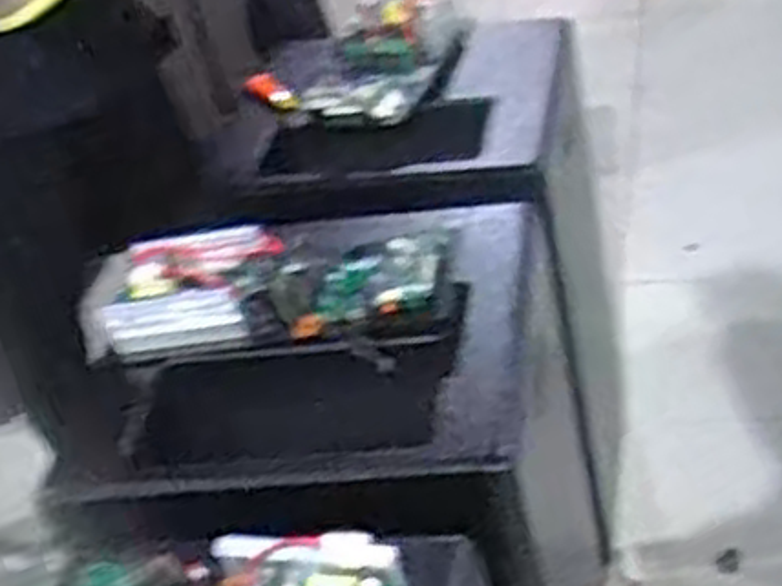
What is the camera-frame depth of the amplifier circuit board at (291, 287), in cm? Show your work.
Edge pixels: (80, 305), (452, 272)
True size across the line of sight ≈ 35.8 cm
Apparent size = √((452 − 80)² + (305 − 272)²) = 373 px
Focal length ≈ 1210 px
Depth = focal length × true size / apparent size = 1210 × 35.8 / 373 = 116.1 cm
